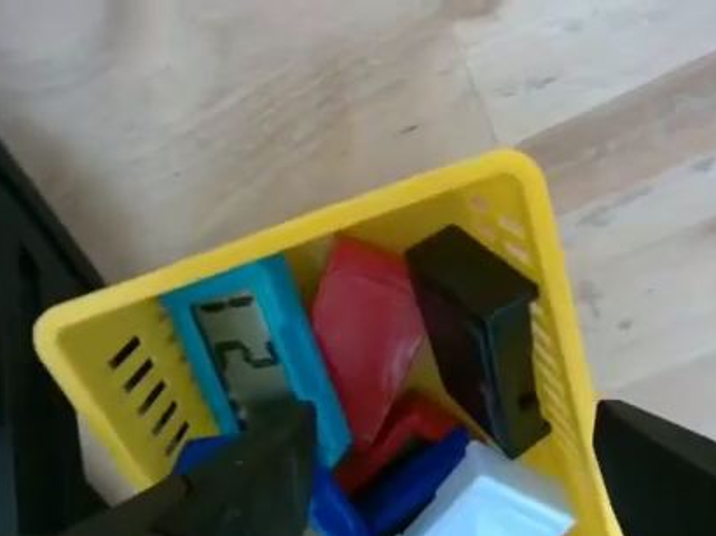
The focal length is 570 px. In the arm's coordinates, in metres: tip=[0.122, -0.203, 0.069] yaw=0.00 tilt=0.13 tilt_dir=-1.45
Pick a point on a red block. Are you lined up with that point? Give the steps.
Red block: at (362, 341)
Spot straight below the gripper: (439, 328)
Offset right in the picture ~ -0.020 m
Offset up in the picture ~ -0.011 m
Picture right, in the arm's axes = (cos(yaw), sin(yaw)) = (cos(0.00), sin(0.00)) = (1.000, 0.000)
Picture up, in the arm's axes = (-sin(yaw), cos(yaw)) = (0.000, 1.000)
Move = offset right * picture right + offset up * picture up = -0.020 * (1.000, 0.000) + (-0.011) * (0.000, 1.000) = (-0.020, -0.011) m
Target = tip + move = (0.122, -0.203) + (-0.020, -0.011) = (0.102, -0.214) m
Distance to move = sqrt((-0.020)**2 + (-0.011)**2) = 0.023 m
Lined up (within 0.02 m)? 0.023 >= 0.02, so no
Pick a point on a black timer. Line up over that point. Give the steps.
Black timer: at (475, 332)
Spot straight below the gripper: (439, 328)
Offset right in the picture ~ 0.008 m
Offset up in the picture ~ 0.006 m
Picture right, in the arm's axes = (cos(yaw), sin(yaw)) = (cos(0.00), sin(0.00)) = (1.000, 0.000)
Picture up, in the arm's axes = (-sin(yaw), cos(yaw)) = (0.000, 1.000)
Move = offset right * picture right + offset up * picture up = 0.008 * (1.000, 0.000) + 0.006 * (0.000, 1.000) = (0.008, 0.006) m
Target = tip + move = (0.122, -0.203) + (0.008, 0.006) = (0.130, -0.197) m
Distance to move = sqrt(0.008**2 + 0.006**2) = 0.010 m
Already lined up (within 0.02 m)? 0.010 < 0.02, so yes
